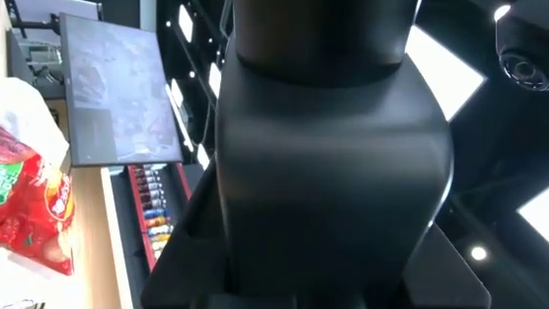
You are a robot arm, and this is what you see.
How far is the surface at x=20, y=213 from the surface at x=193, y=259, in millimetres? 423 millimetres
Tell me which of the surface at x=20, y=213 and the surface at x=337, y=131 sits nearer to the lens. the surface at x=337, y=131
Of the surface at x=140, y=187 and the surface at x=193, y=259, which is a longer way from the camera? the surface at x=140, y=187
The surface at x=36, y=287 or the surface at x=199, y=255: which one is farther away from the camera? the surface at x=36, y=287
